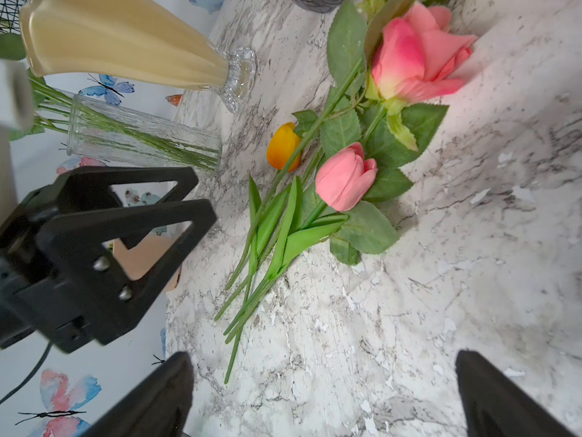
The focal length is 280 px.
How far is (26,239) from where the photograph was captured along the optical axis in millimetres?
145

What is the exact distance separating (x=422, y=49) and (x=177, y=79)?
32.4 cm

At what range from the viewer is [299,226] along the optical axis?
0.807 ft

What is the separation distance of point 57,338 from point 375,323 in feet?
0.610

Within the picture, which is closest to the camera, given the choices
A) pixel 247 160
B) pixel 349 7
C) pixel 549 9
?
pixel 549 9

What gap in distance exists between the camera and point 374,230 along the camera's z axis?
7.60 inches

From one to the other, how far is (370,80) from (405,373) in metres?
0.180

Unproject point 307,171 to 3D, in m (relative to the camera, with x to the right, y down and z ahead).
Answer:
(0.018, -0.043, 0.271)

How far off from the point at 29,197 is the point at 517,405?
9.18 inches

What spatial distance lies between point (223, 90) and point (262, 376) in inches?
14.25

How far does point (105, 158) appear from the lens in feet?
1.401

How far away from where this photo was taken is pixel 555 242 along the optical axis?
122 millimetres

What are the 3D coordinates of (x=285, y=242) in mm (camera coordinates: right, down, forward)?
(-3, 19, 252)

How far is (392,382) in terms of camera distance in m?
0.191

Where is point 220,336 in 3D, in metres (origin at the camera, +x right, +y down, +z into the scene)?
(-0.101, 0.161, 0.434)

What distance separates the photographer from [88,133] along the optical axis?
0.399 meters

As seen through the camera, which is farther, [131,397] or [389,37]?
[389,37]

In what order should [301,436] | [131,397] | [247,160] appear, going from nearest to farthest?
1. [131,397]
2. [301,436]
3. [247,160]

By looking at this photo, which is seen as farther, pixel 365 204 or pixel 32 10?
pixel 32 10

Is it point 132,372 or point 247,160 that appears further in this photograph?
point 132,372

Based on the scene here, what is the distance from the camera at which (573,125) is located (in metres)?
0.119

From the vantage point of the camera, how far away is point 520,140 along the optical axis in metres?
0.136

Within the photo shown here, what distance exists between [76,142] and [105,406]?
55.2 centimetres
